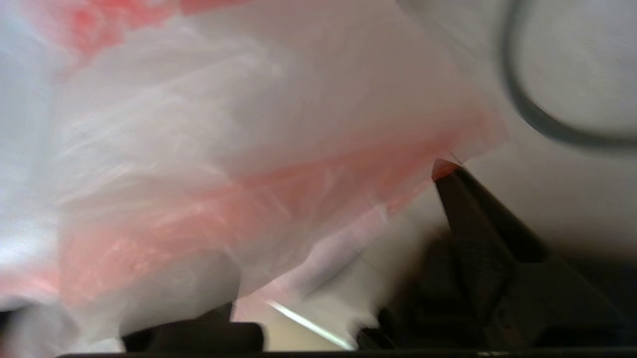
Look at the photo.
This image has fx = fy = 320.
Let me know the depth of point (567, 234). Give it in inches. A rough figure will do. 17 in
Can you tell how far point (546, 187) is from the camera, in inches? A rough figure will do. 16 in
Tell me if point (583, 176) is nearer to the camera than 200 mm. nope
